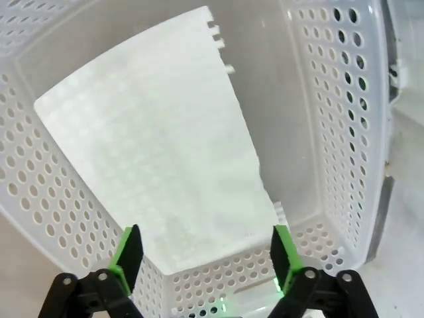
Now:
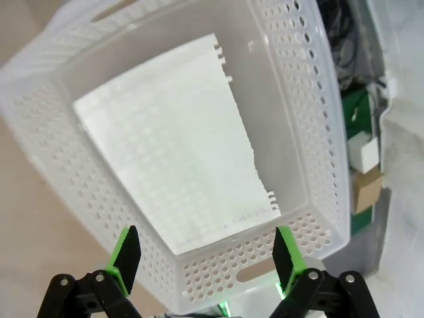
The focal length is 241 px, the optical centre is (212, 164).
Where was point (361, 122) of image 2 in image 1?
hidden
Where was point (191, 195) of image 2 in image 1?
[182, 205]
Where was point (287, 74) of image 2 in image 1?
[312, 60]
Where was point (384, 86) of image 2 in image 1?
[395, 75]
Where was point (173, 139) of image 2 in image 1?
[157, 139]
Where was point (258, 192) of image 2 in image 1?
[262, 204]
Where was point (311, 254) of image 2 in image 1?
hidden
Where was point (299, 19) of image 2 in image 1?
out of view
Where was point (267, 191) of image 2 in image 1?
[274, 201]
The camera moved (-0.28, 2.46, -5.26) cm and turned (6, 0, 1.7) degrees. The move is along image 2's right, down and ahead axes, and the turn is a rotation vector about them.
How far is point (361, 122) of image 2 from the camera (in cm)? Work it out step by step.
In image 1: hidden, so can't triangulate
Estimated depth ≈ 105.3 cm
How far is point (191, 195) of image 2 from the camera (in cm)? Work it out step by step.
In image 1: (182, 205)
Lens distortion: small
Corrected for the turn = (182, 205) rotated by (-6, 0, -1.7) degrees = (183, 232)
Shift in y = 232 - 195 = 37 px
Pixels from centre = 232 - 164 = 68 px
Depth = (focal length * move down - pixels from centre * move ahead) / shift = (241 * 2.46 - 68 * (-5.26)) / 37 = (592.86 - (-357.68)) / 37 = 950.54 / 37 = 25.7 cm
